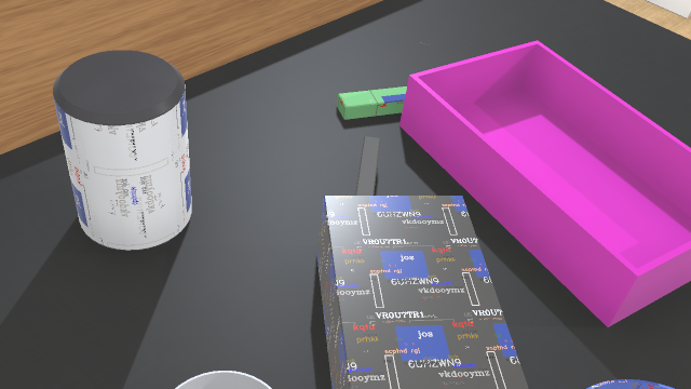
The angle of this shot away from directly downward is 48°.
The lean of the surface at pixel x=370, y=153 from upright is 90°.
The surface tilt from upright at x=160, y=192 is 0°.
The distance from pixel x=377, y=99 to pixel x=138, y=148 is 10in.
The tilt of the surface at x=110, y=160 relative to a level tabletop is 90°.
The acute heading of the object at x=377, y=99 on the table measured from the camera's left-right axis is 19°.
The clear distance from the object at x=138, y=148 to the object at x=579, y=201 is 8in.
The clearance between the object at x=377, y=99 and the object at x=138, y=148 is 6in.
